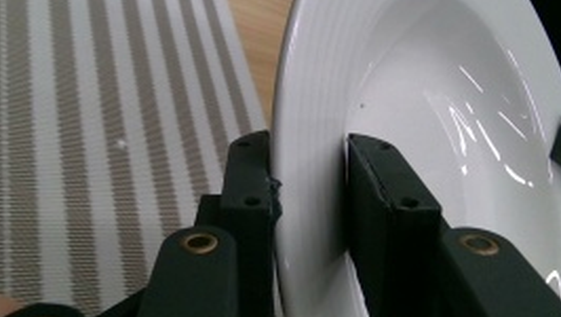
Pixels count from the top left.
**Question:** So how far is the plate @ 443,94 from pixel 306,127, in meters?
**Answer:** 0.12 meters

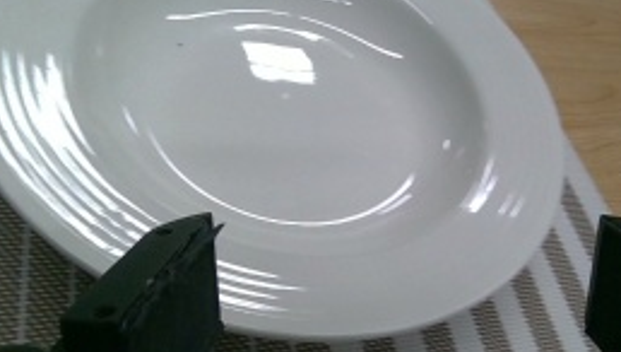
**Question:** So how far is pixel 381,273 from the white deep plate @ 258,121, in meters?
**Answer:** 0.09 meters

